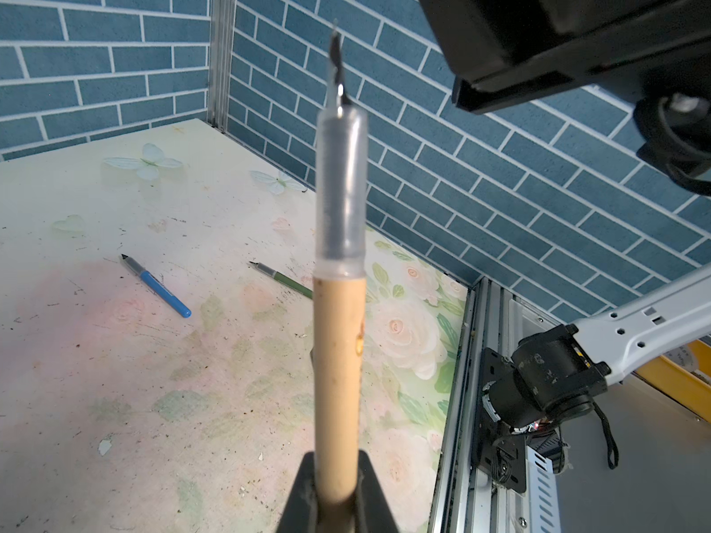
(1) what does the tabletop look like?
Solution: it's a pale, worn surface with a faded floral pattern and some pinkish stains.
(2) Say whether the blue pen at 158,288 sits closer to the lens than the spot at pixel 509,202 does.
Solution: yes
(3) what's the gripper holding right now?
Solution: a tan pen-like tool with a translucent section and a dark pointed tip
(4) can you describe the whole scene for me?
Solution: a pale flowery table sits in a corner with blue brick-patterned walls, and a few slim pen-like tools are on or above it. parts of a robot arm in black and white show up on the right, next to the metal edge of the table.
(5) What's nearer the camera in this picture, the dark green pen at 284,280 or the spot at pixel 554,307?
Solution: the dark green pen at 284,280
